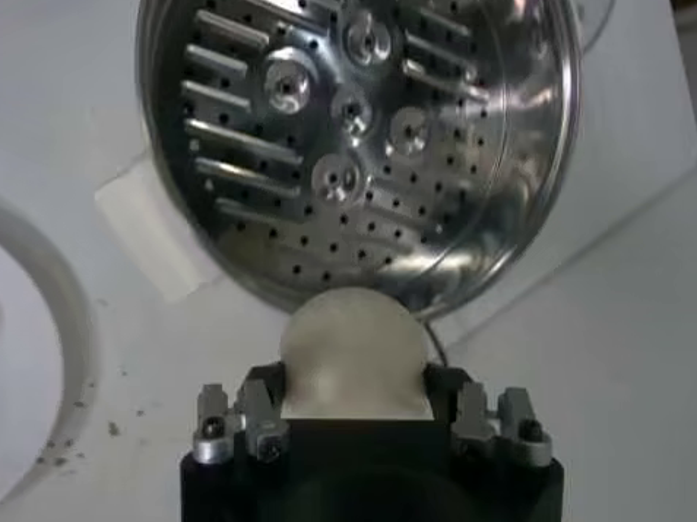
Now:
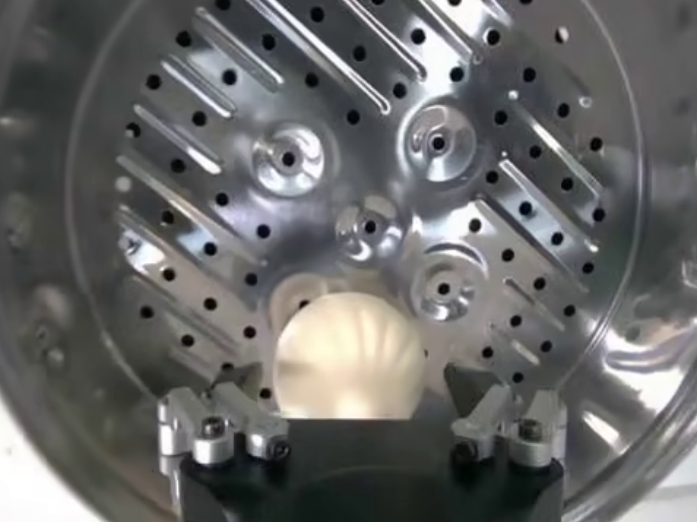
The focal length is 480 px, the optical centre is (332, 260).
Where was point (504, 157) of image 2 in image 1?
[408, 33]
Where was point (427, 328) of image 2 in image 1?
[411, 159]
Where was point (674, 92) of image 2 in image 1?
out of view
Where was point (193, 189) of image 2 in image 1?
[238, 129]
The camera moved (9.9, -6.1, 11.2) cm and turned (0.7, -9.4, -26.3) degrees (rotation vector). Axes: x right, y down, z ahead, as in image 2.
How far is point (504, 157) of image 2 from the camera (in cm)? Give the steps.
Same point in image 1: (408, 33)
Lens distortion: small
With the camera's turn undone = (408, 33) rotated by (-0.7, 9.4, 26.3) degrees = (587, 105)
Parallax in x = 587 − 504 = 83 px
Pixels from centre = 587 − 332 = 255 px
Depth = (focal length × move right − pixels from centre × move ahead) / parallax = (480 × 9.9 − 255 × 11.2) / 83 = (4752 − 2856) / 83 = 1896 / 83 = 22.8 cm
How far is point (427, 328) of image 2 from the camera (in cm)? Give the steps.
Same point in image 1: (411, 159)
Lens distortion: small
With the camera's turn undone = (411, 159) rotated by (-0.7, 9.4, 26.3) degrees = (530, 226)
Parallax in x = 530 − 427 = 103 px
Pixels from centre = 530 − 332 = 198 px
Depth = (focal length × move right − pixels from centre × move ahead) / parallax = (480 × 9.9 − 198 × 11.2) / 103 = (4752 − 2217.6) / 103 = 2534.4 / 103 = 24.6 cm
